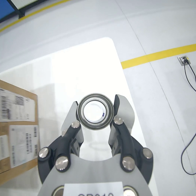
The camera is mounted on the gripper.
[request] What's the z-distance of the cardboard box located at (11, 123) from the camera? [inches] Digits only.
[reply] 8.4
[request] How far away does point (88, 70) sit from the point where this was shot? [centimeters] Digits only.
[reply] 32.4
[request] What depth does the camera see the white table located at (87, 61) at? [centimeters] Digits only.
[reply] 33.3
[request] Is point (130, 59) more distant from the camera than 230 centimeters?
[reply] Nope
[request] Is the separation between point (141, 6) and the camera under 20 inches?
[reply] Nope
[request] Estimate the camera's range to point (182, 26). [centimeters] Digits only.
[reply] 101.1
